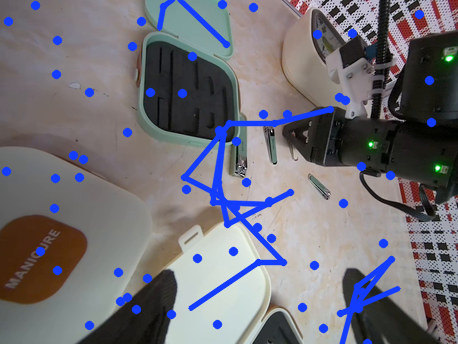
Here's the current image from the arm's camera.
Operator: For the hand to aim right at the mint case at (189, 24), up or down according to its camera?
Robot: In the picture, up.
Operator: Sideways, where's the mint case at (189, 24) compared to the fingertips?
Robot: From here, 8.2 cm left.
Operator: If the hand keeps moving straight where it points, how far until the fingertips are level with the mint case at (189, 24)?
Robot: 21.8 cm forward.
